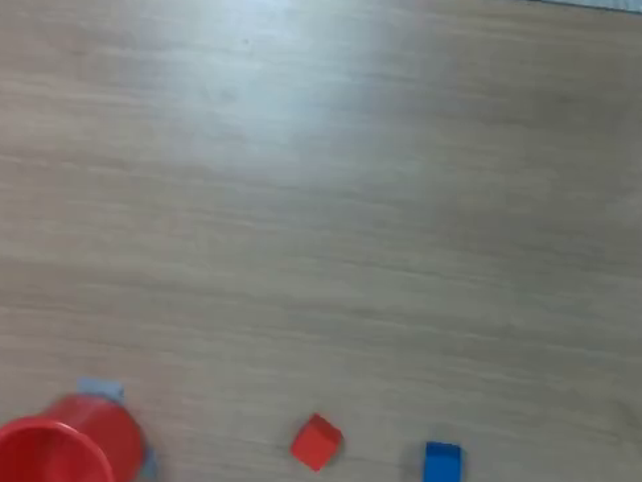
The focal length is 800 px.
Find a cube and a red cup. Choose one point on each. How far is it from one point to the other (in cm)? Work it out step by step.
Cube: at (444, 458), depth ≈ 56.1 cm
Red cup: at (54, 472), depth ≈ 59.4 cm
Gap in the image plane ≈ 28.3 cm
Depth gap = 59.4 − 56.1 = 3.3 cm
Total distance = √(gap in the image plane² + depth gap²) = √(28.3² + 3.3²) = 28.5 cm
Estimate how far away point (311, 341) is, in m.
0.571
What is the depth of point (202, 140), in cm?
54.4
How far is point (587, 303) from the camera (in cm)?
55.6
